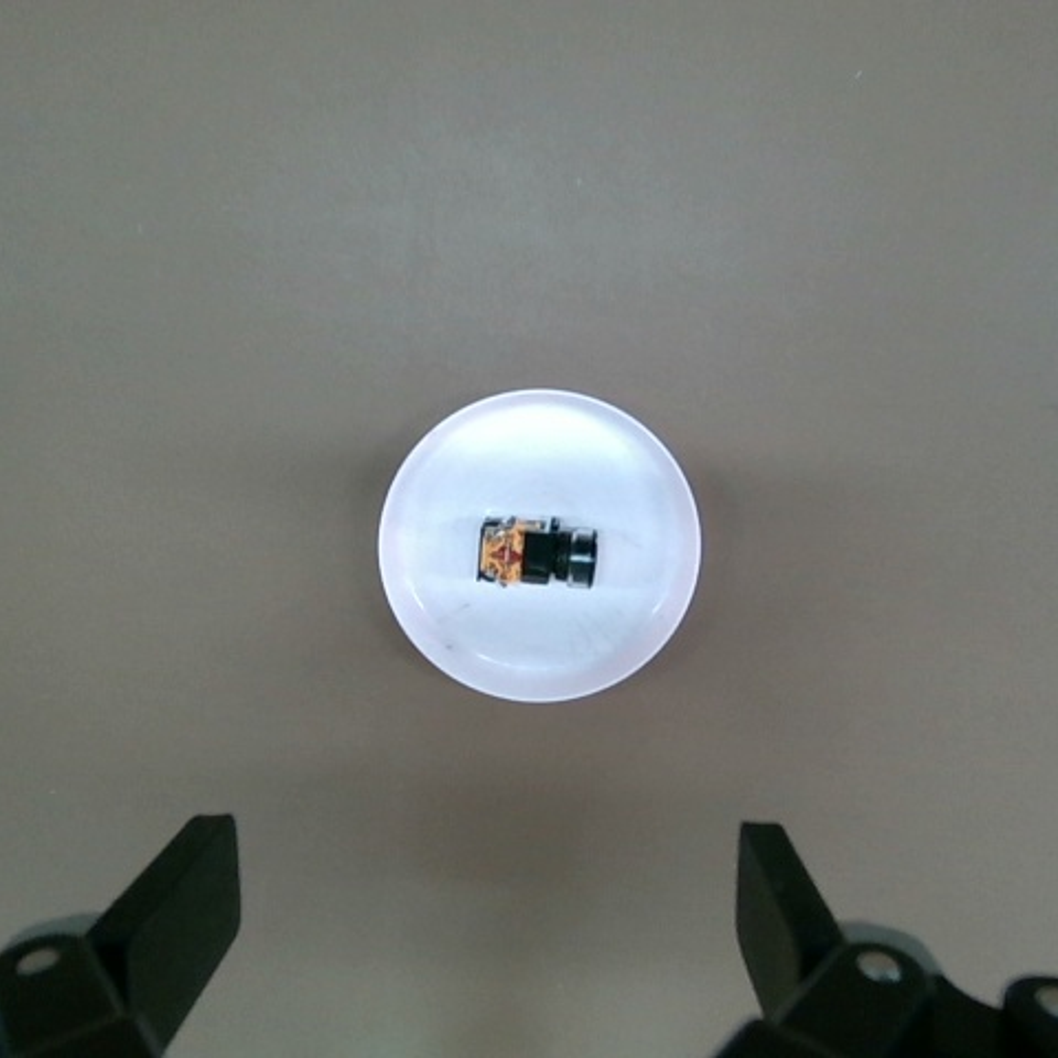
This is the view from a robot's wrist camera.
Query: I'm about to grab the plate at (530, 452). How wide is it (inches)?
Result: 7.3
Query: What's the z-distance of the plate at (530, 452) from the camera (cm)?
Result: 49.7
